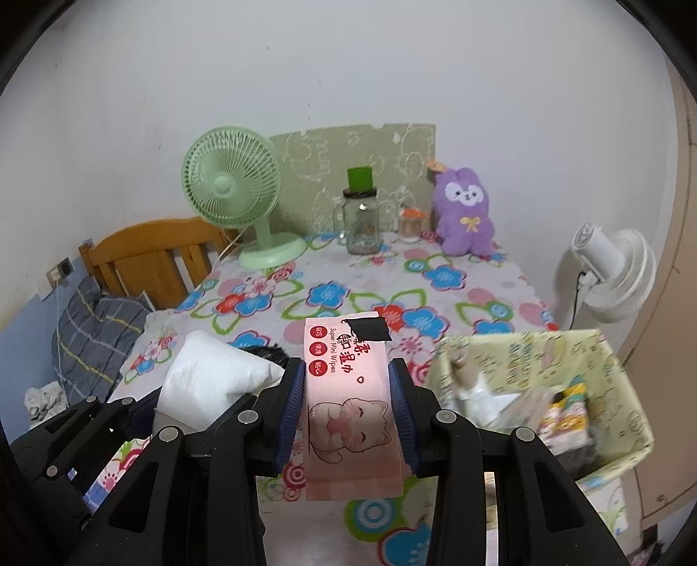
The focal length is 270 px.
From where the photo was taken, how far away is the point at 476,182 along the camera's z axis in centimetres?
52.9

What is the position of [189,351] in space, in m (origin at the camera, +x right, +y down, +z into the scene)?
(-0.080, 0.027, 0.119)

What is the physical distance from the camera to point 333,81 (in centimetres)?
47.5

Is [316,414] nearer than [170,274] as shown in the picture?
Yes

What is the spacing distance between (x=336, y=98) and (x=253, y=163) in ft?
0.928

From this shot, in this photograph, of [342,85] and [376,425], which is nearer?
[376,425]

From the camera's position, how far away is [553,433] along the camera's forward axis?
0.530ft

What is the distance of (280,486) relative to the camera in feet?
0.676

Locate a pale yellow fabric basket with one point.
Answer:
(619,392)

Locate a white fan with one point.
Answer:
(610, 270)

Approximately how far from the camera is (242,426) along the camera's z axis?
0.071 m

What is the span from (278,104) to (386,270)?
48.6 centimetres

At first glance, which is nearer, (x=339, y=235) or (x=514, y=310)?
(x=514, y=310)

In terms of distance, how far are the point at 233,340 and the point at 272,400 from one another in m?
0.339

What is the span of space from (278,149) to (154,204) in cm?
48.3

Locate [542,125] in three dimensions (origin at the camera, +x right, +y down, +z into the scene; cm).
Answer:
(50.3, -44.4, 44.0)

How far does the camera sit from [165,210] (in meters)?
0.701

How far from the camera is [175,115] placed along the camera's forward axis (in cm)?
52.1

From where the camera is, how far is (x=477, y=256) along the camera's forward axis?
533 mm
